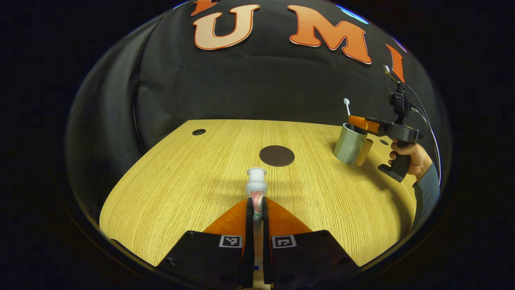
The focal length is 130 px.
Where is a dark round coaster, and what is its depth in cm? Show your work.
Position in the image: (276, 155)
Edge pixels: (259, 156), (294, 156)
Size in the image = 294 - 259 = 35 px
Physical size ≈ 10.2 cm
Distance = focal length · physical size / size in the image = 130 · 10.2 / 35 = 37.9 cm
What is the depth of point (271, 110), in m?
0.539
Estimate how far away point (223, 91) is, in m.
0.489
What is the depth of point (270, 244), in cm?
6.2
